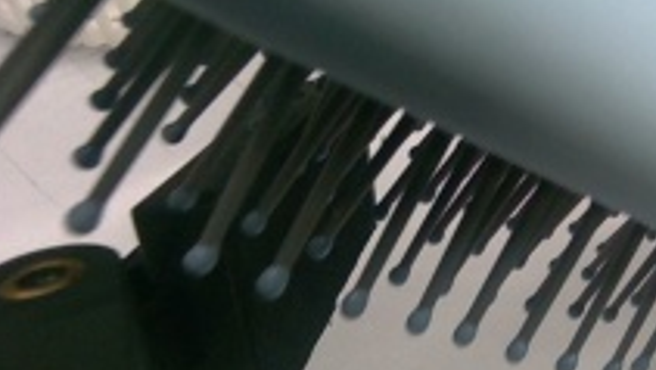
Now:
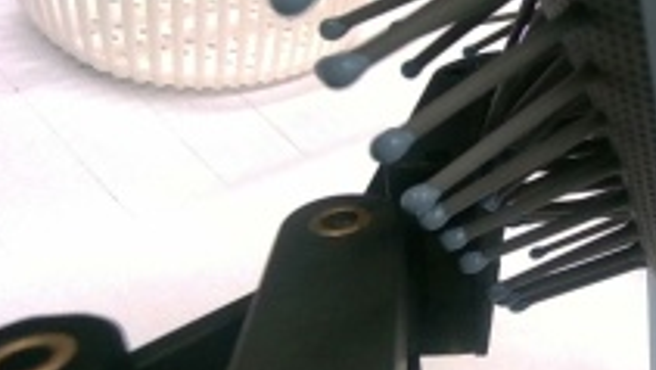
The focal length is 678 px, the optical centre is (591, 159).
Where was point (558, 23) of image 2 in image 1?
moved
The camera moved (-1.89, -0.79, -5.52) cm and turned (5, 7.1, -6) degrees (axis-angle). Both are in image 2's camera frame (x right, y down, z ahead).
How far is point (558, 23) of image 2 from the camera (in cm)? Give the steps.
In image 1: it moved, so can't triangulate
Depth ≈ 6.8 cm
